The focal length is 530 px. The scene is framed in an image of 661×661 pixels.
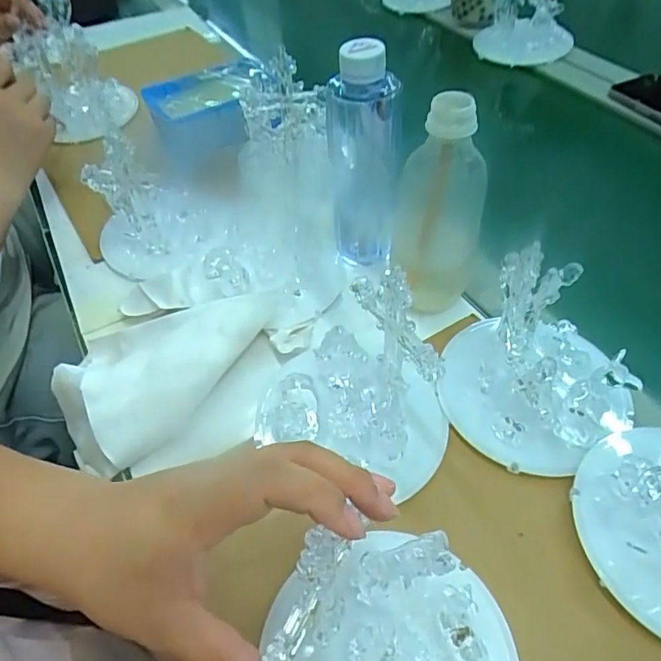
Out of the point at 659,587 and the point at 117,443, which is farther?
the point at 117,443

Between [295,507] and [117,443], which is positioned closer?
[295,507]

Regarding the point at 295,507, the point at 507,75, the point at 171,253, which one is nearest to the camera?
the point at 295,507

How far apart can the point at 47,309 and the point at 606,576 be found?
605mm

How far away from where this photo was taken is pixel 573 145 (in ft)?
1.99

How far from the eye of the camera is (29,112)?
1.683 feet

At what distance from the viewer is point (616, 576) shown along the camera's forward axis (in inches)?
11.40

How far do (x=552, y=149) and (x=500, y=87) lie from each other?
0.20m

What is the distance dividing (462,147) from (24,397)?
0.51 metres

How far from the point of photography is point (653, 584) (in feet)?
0.93

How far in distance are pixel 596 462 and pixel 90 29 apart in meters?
1.05

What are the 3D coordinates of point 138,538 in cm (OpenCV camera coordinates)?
(-7.5, 8.1, 20.7)

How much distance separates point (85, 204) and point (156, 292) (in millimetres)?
248

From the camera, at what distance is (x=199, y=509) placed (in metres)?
0.20

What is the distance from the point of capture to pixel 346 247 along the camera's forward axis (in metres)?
0.45

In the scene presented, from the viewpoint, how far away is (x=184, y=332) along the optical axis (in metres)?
0.40

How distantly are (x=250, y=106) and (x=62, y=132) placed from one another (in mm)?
291

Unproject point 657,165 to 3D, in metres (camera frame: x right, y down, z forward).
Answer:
(0.330, -0.167, 0.536)

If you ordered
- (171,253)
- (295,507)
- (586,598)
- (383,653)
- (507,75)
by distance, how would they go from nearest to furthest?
(295,507)
(383,653)
(586,598)
(171,253)
(507,75)

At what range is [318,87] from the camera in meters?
0.48

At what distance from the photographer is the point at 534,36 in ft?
2.29

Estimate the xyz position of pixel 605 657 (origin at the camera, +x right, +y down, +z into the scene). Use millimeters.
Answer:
(143, 170, 277)

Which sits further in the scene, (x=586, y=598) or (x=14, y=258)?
(x=14, y=258)
